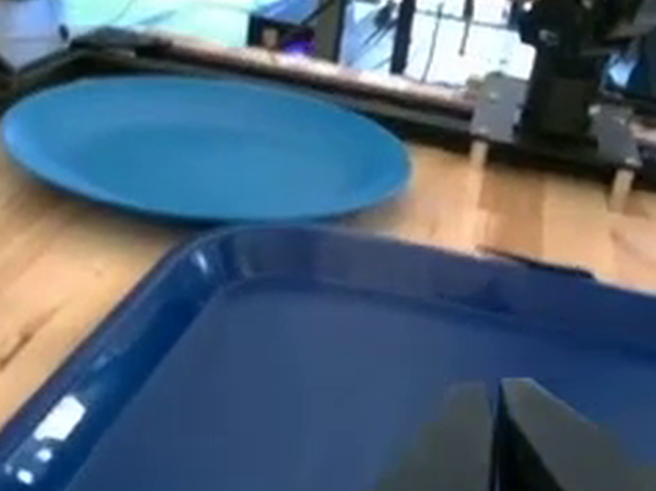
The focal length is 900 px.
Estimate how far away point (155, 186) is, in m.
0.51
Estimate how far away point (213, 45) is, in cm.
76.7
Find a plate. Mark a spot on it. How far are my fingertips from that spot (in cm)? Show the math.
Where the fingertips would meet: pixel (491, 422), depth ≈ 11.0 cm
Plate: pixel (169, 147), depth ≈ 56.8 cm
Forward = object depth - fingertip depth = 56.8 - 11.0 = 45.8 cm
Right of the fingertips ≈ -16.2 cm
Down from the fingertips ≈ -9.4 cm
Straight-line distance = sqrt(forward^2 + right^2 + down^2) = sqrt(45.8^2 + (-16.2)^2 + (-9.4)^2) = 49.5 cm
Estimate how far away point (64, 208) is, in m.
0.48
